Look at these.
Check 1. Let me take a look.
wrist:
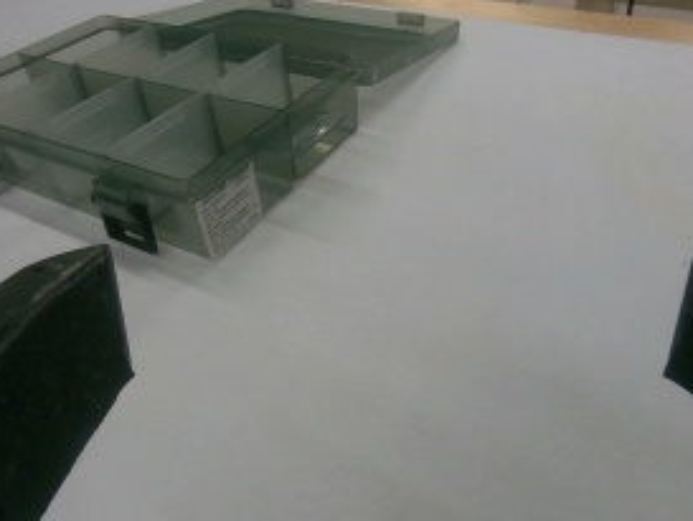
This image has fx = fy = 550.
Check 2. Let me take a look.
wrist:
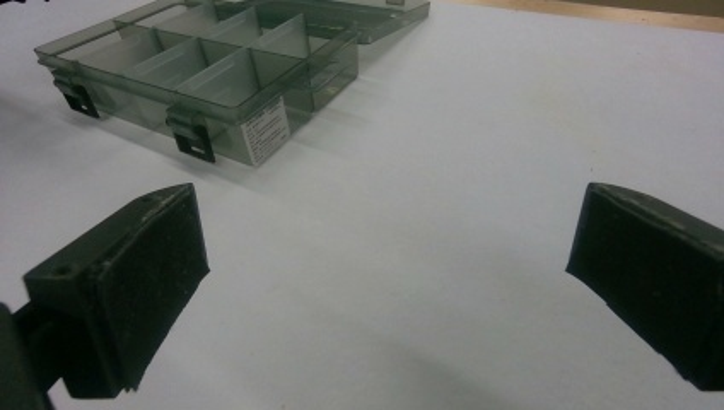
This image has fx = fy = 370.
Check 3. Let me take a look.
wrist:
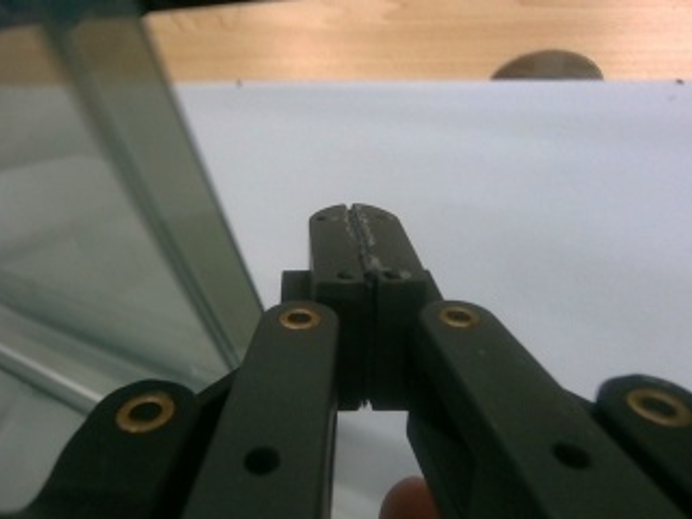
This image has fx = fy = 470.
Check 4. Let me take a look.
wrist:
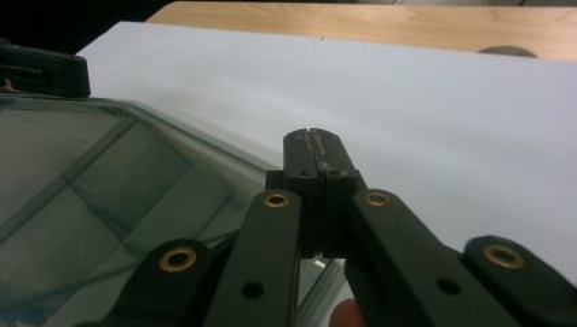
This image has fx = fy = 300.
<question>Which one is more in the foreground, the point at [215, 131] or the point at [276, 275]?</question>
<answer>Pretty sure it's the point at [276, 275].</answer>
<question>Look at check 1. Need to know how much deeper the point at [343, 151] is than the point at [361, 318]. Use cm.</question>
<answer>Something like 9.0cm.</answer>
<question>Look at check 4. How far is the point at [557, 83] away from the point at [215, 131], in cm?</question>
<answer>Approximately 24.6cm.</answer>
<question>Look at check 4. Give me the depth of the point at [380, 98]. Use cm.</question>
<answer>The point at [380, 98] sits about 22.5cm away.</answer>
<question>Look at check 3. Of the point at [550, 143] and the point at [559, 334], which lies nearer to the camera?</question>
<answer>The point at [559, 334].</answer>
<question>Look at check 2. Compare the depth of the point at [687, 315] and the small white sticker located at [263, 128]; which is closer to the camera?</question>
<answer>The point at [687, 315] is closer.</answer>
